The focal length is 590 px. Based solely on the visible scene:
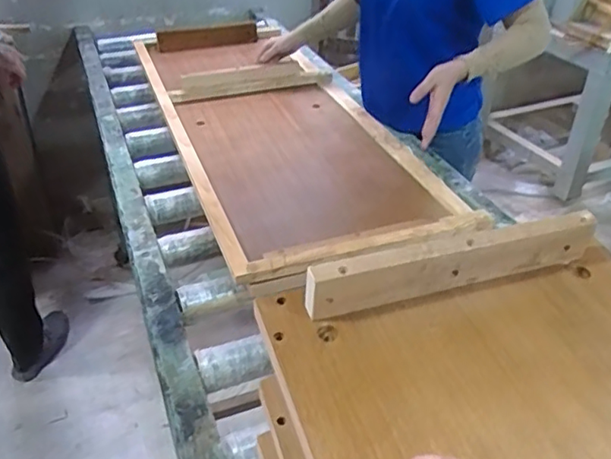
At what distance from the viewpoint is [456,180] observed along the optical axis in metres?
1.249

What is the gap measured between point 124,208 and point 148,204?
1.84 inches

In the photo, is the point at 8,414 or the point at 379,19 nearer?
the point at 379,19

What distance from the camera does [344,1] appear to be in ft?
5.057

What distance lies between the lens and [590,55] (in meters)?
2.141

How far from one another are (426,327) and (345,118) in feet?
2.995

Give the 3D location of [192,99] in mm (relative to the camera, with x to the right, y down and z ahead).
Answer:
(-283, -324, 1473)

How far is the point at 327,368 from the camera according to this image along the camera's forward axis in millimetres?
527

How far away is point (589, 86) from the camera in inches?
84.19

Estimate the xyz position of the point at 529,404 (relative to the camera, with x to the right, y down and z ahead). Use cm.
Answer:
(19.3, 15.1, 50.7)

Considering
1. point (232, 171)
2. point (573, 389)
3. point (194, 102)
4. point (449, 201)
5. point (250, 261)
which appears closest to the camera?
point (573, 389)

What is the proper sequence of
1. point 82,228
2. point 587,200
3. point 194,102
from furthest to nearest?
1. point 587,200
2. point 82,228
3. point 194,102

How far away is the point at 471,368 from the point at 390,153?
2.679 ft

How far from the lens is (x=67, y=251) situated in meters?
2.067

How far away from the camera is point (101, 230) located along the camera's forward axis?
7.384ft

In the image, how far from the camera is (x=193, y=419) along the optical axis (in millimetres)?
746

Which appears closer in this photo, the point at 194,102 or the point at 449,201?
the point at 449,201

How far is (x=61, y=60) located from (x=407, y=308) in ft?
6.040

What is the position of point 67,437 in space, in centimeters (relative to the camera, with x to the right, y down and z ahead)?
(-62.7, 54.6, 154.8)

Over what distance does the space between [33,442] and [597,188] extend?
2.208 metres

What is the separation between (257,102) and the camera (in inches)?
58.46

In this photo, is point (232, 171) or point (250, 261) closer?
point (250, 261)

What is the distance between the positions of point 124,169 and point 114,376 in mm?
759
